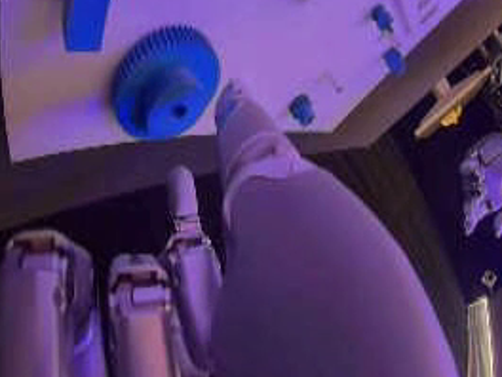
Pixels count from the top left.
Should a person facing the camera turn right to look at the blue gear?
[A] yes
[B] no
[A] yes

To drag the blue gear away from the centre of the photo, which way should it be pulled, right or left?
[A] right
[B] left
[B] left

